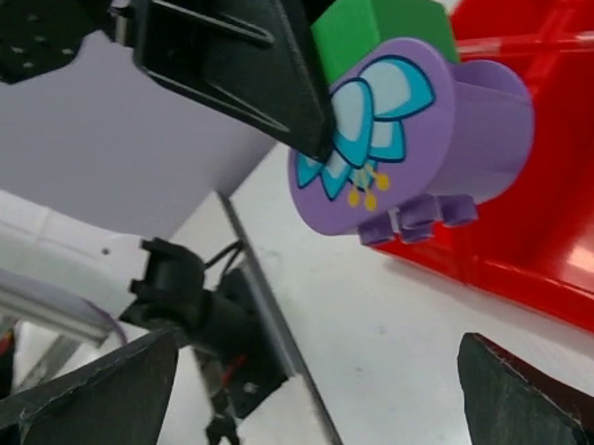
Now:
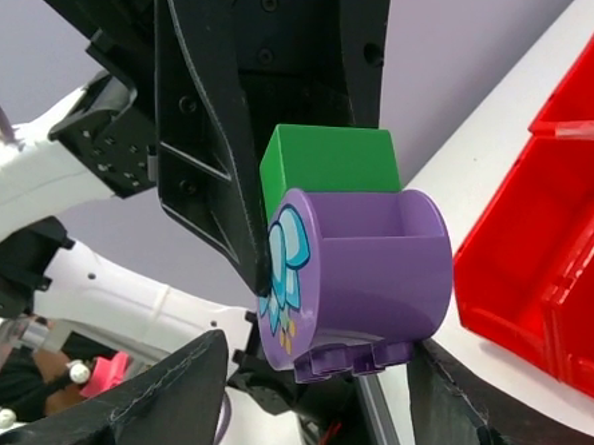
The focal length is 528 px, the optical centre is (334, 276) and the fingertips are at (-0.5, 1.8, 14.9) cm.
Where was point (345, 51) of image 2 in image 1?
out of view
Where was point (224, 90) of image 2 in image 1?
out of view
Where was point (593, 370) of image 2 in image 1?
[497, 268]
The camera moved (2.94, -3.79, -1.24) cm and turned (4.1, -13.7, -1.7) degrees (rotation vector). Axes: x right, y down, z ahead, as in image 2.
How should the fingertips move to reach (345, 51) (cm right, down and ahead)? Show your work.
In image 1: out of view, so can't triangulate
Depth by eye ≈ 17.7 cm
Right of the camera = (x − centre x) × depth ÷ focal length = (345 − 334) × 17.7 ÷ 528 = 0.4 cm
Down from the camera = (y − centre y) × depth ÷ focal length = (51 − 276) × 17.7 ÷ 528 = -7.5 cm
Offset = (right, down, depth) − fingertips = (0.4, -7.5, 17.7) − (-0.5, 1.8, 14.9) = (0.9, -9.3, 2.8) cm
Would closing now pinch that exact spot? no
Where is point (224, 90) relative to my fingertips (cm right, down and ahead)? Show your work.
In image 1: out of view, so can't triangulate
Depth by eye ≈ 15.4 cm
Right of the camera = (x − centre x) × depth ÷ focal length = (224 − 334) × 15.4 ÷ 528 = -3.2 cm
Down from the camera = (y − centre y) × depth ÷ focal length = (90 − 276) × 15.4 ÷ 528 = -5.4 cm
Offset = (right, down, depth) − fingertips = (-3.2, -5.4, 15.4) − (-0.5, 1.8, 14.9) = (-2.7, -7.2, 0.5) cm
Would closing now pinch that exact spot? no
